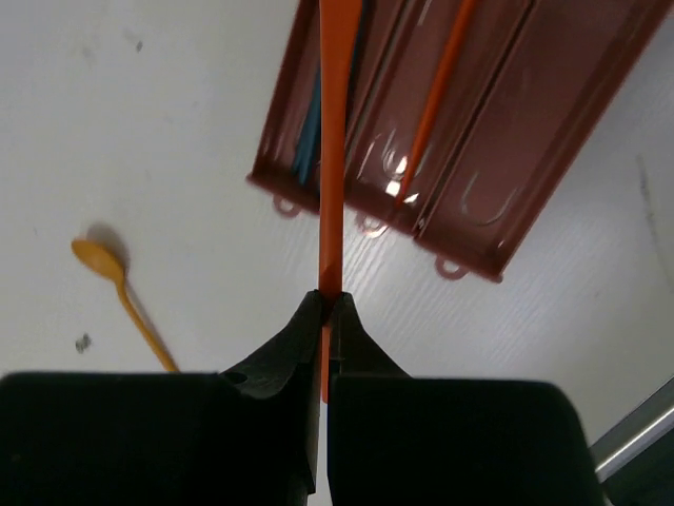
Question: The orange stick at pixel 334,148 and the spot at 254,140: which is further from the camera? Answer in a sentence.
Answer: The more distant is the spot at 254,140.

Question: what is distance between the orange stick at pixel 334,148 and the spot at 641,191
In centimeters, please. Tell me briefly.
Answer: Roughly 15.9 centimeters in a straight line.

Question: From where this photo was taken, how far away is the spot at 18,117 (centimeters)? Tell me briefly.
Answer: Roughly 30.0 centimeters.

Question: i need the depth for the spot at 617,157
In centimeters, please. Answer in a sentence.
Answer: It's roughly 19.2 centimeters from the lens.

